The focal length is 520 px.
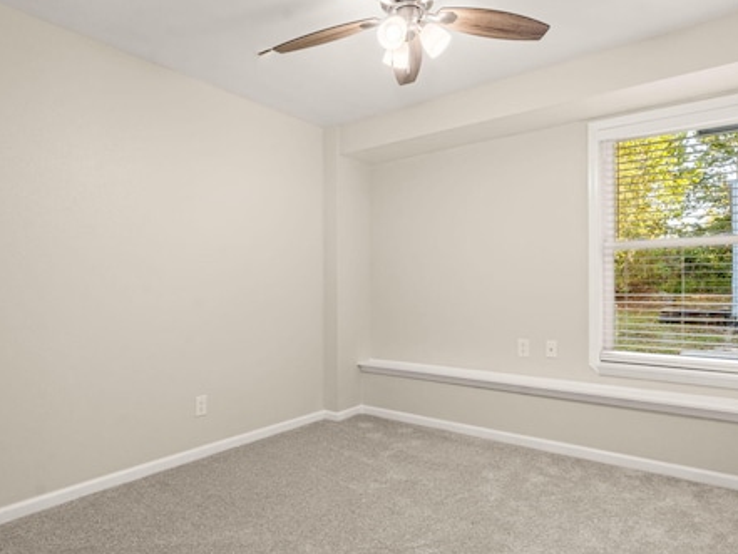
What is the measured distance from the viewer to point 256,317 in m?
3.67

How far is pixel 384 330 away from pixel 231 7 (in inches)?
109

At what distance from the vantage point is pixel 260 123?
3726 mm

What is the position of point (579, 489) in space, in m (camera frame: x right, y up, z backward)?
(1.14, -1.15, -2.80)

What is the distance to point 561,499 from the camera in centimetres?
268

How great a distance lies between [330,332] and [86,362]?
1904 millimetres

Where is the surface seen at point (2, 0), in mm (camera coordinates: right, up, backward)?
(-1690, 1272, -2380)

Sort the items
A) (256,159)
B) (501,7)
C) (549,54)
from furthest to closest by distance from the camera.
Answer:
(256,159)
(549,54)
(501,7)

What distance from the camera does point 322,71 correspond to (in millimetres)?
3159

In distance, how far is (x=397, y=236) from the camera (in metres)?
4.37

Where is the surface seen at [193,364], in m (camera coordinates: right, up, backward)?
(-1.11, -0.55, -3.24)

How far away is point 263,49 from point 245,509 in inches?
96.4

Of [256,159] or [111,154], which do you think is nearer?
[111,154]

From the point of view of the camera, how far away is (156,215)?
10.0 ft

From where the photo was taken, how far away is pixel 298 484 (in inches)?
113

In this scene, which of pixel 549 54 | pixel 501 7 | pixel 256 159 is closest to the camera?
pixel 501 7

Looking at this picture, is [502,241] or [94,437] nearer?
[94,437]

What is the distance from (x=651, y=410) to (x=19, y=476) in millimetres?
3400

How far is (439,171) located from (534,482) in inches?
93.1

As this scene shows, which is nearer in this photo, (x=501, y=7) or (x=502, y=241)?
(x=501, y=7)

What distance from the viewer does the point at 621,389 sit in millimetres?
3254

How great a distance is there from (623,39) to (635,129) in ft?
2.11

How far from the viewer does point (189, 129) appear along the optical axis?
10.7ft
